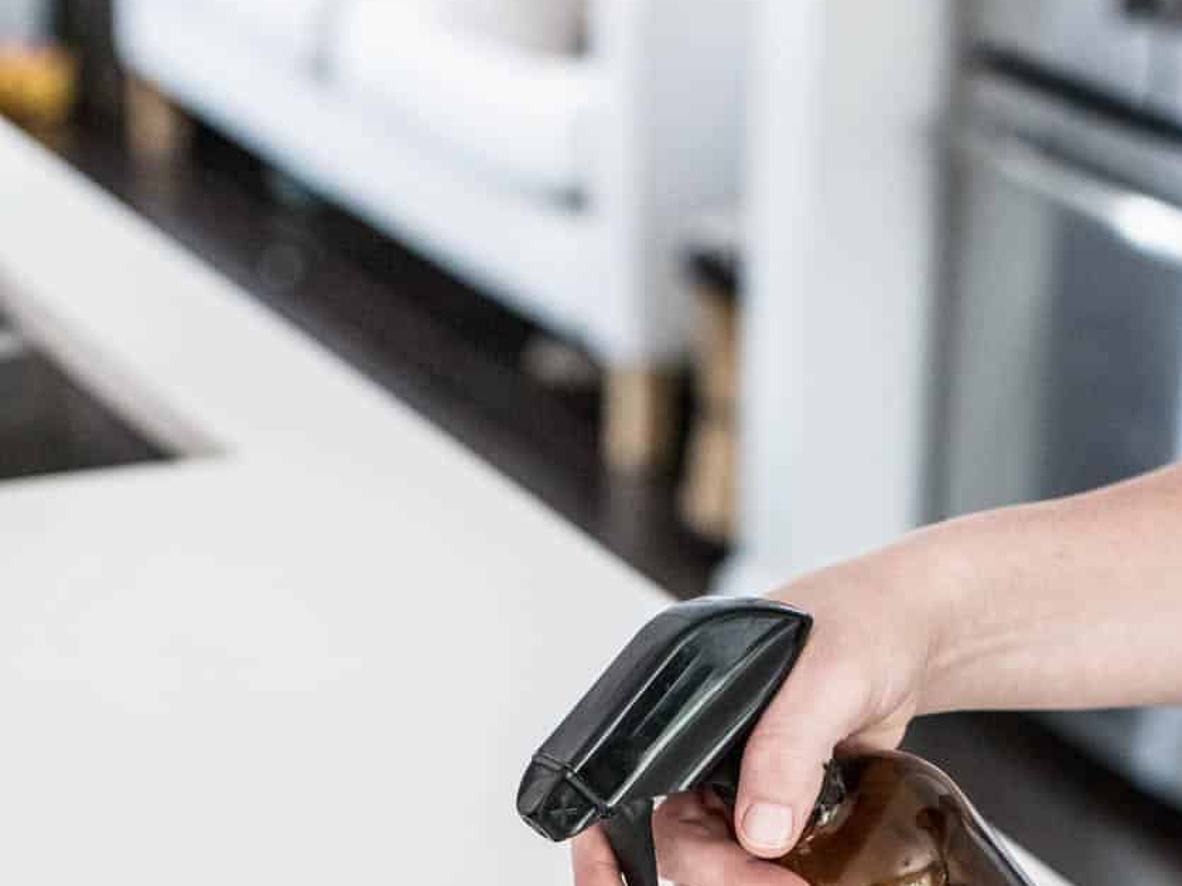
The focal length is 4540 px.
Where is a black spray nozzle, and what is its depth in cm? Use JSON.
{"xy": [662, 728], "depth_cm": 118.7}
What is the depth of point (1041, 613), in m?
1.315
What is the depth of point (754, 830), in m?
1.192
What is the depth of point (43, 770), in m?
1.424
